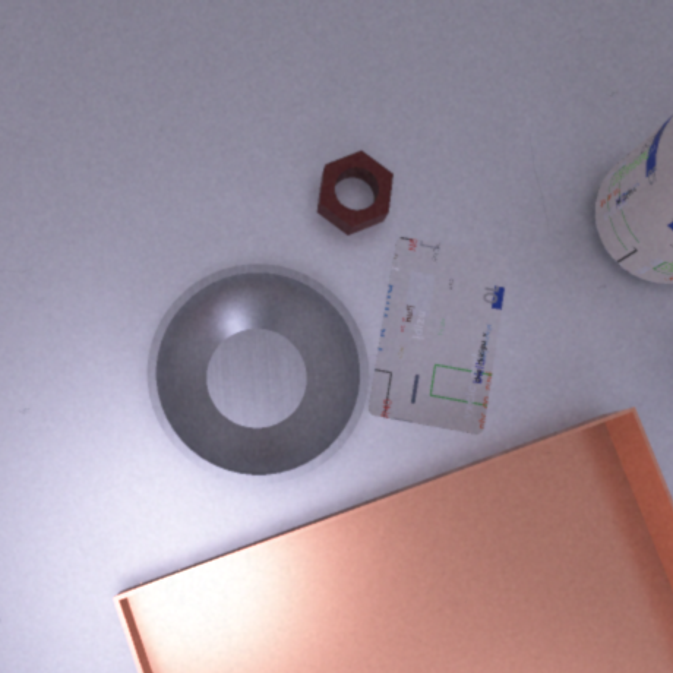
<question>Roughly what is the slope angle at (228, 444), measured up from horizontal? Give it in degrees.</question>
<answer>About 36°.</answer>
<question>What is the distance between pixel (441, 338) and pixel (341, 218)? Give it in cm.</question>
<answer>About 7.3 cm.</answer>
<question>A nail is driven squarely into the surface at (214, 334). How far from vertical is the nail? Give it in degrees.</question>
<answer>About 31°.</answer>
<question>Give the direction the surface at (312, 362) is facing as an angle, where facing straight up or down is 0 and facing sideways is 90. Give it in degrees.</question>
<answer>About 30°.</answer>
